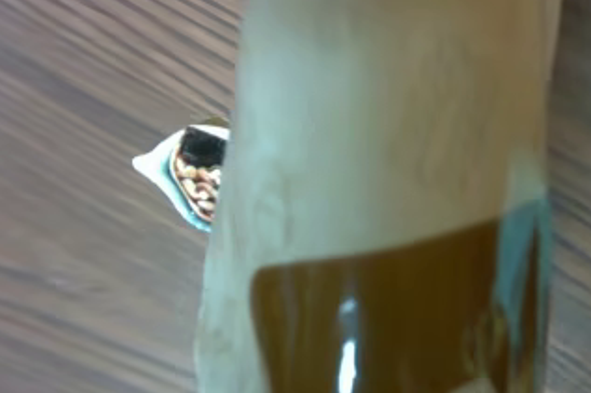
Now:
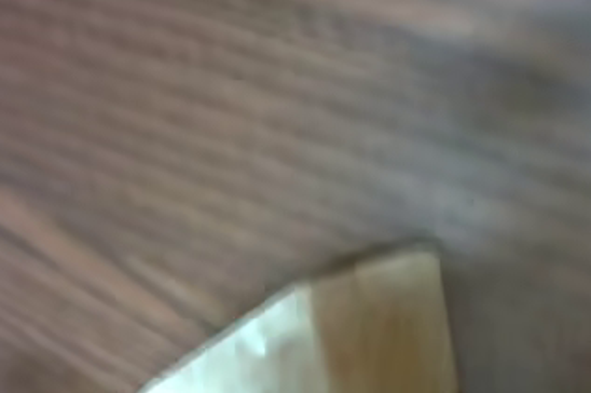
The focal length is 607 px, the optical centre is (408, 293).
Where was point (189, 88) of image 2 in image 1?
out of view
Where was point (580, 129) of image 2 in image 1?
out of view
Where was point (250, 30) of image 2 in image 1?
out of view
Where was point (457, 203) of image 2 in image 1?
out of view
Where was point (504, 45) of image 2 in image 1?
out of view
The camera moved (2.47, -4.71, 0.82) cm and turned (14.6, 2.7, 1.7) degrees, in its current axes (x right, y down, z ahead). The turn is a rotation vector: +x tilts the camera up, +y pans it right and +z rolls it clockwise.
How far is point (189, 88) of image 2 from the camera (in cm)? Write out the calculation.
In image 1: out of view, so can't triangulate
Depth by eye: about 16.6 cm
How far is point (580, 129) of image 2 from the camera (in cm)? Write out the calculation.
In image 1: out of view, so can't triangulate
Depth by eye: about 14.9 cm
